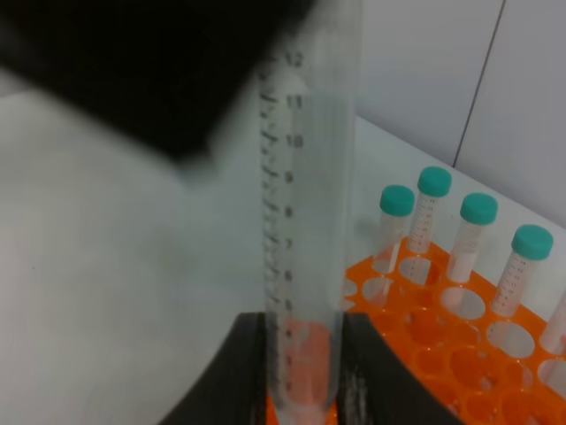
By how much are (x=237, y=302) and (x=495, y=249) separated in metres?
0.24

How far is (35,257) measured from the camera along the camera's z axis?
43.4cm

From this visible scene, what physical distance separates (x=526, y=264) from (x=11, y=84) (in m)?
0.59

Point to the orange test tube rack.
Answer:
(461, 353)

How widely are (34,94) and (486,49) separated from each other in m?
0.50

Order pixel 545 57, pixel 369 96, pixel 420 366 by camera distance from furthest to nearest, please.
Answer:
pixel 369 96, pixel 545 57, pixel 420 366

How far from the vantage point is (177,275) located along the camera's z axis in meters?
0.43

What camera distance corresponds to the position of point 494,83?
20.36 inches

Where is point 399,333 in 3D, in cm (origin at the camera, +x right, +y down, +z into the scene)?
(7.5, 7.8, 35.4)

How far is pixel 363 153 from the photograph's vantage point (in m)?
0.59

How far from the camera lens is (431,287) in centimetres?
37.9

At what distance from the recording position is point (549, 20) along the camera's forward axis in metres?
0.46

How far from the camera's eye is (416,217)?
0.38m

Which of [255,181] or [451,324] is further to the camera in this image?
[255,181]

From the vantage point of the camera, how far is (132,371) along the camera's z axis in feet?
0.36

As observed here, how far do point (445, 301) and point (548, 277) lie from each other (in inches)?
5.21

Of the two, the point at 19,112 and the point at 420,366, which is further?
the point at 19,112

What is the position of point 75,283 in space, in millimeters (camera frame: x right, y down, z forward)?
(-160, 54, 415)
